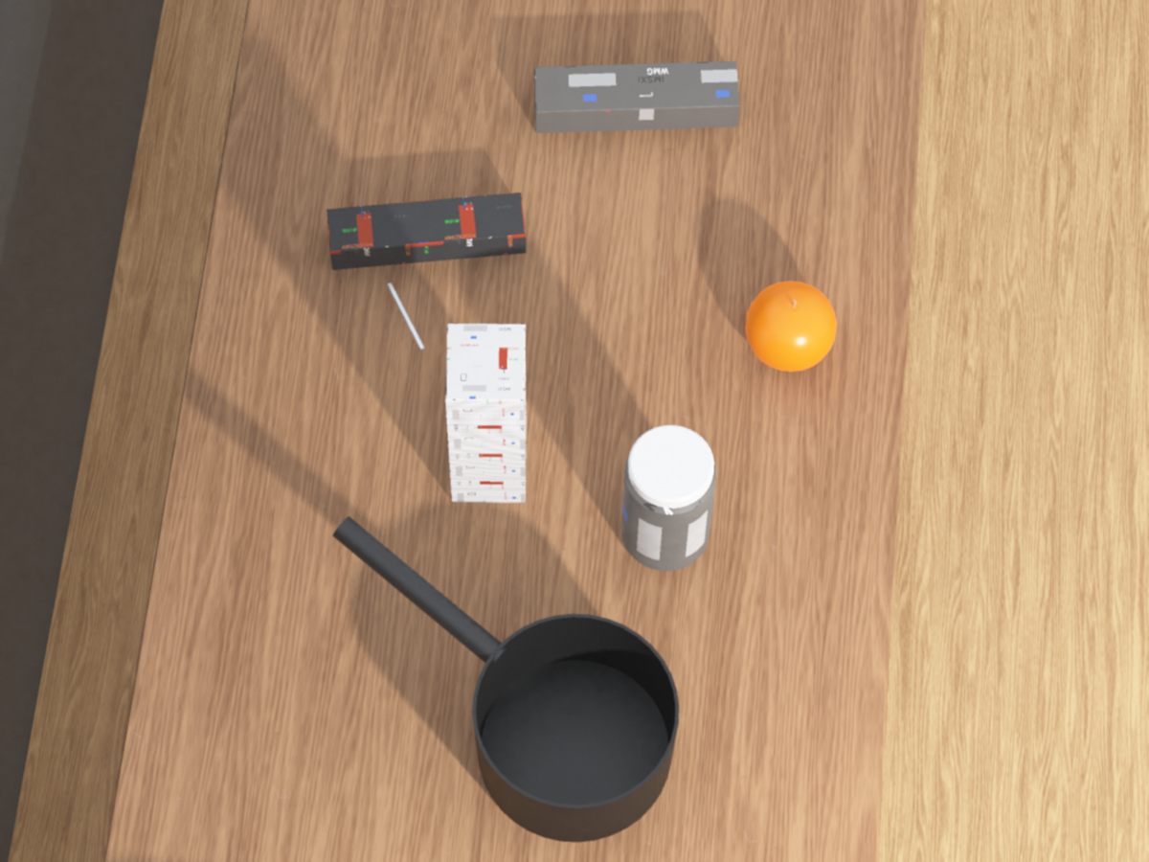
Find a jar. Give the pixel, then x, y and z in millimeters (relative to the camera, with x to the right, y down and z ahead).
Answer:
(667, 498), at (77, 56, 2618)

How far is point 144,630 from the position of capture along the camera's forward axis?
2.72m

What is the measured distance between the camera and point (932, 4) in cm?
382.0

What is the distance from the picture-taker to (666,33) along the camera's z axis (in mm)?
2988

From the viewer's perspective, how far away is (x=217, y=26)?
3.80m

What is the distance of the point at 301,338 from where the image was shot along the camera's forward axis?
2844 millimetres

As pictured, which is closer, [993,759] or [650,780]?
[650,780]

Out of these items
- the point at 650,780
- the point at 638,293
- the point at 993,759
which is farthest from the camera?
the point at 993,759

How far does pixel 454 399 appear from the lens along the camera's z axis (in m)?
2.59

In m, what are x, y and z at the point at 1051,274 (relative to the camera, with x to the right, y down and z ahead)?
(0.553, -0.181, 3.660)

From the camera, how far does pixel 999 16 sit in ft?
12.51

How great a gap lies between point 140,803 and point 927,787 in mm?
1047

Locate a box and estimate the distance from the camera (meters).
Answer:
(636, 97), 2.912 meters

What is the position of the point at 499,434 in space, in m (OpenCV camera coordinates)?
(-0.063, 0.003, 2.650)

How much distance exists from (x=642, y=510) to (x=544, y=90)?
47.4 centimetres

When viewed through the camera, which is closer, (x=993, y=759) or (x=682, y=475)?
(x=682, y=475)

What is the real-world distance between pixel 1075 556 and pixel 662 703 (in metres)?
0.97

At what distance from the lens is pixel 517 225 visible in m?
2.86

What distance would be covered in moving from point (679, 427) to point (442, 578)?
0.851 feet
